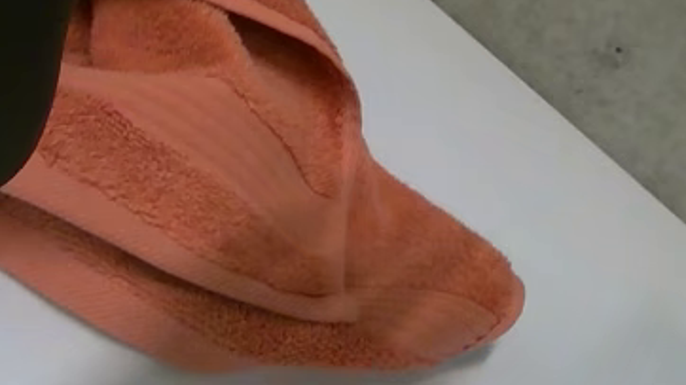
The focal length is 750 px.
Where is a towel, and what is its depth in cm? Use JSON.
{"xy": [201, 205], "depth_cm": 25.7}
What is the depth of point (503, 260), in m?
0.337
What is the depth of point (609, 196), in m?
0.596
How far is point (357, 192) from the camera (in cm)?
32.2
